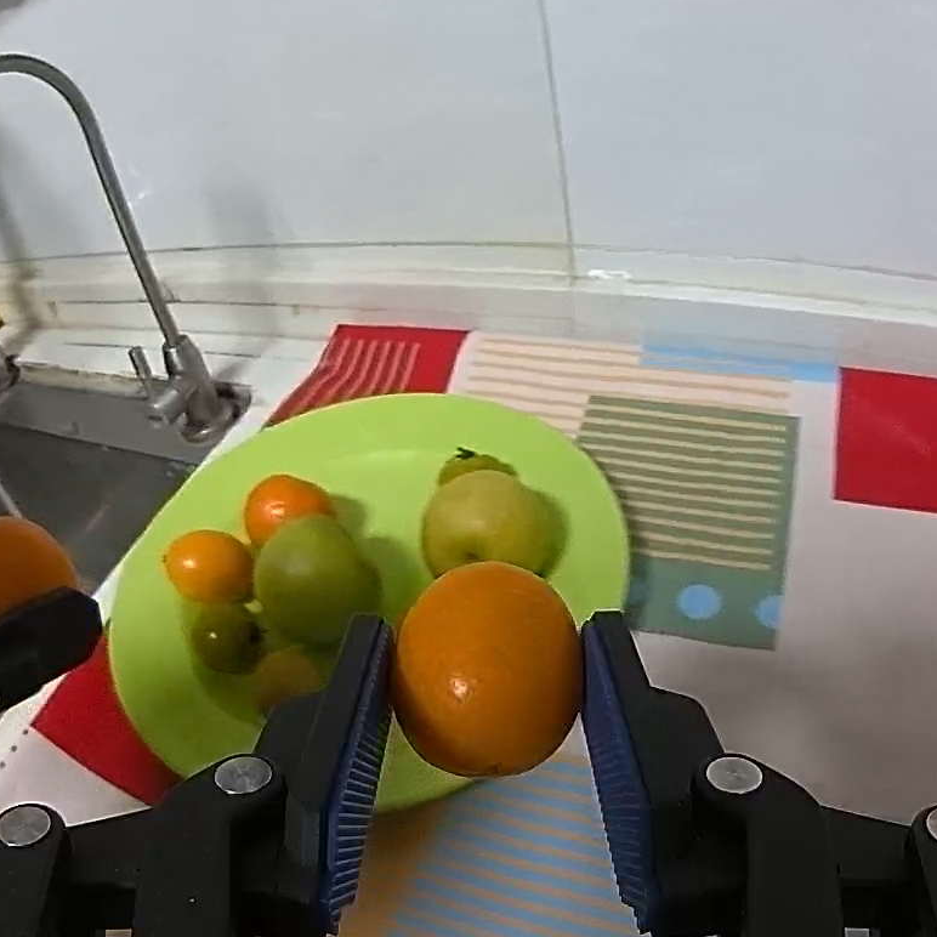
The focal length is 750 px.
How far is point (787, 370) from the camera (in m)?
0.356
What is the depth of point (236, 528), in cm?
33.6
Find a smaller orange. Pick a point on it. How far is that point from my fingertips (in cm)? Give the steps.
Where the fingertips would meet: at (491, 637), depth ≈ 12.9 cm
Smaller orange: at (282, 498), depth ≈ 30.3 cm
Ahead = object depth - fingertip depth = 30.3 - 12.9 = 17.4 cm
Right of the fingertips ≈ -8.6 cm
Down from the fingertips ≈ -0.9 cm
Straight-line distance = √(ahead² + right² + down²) = √(17.4² + (-8.6)² + (-0.9)²) = 19.4 cm
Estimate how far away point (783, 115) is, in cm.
30.8
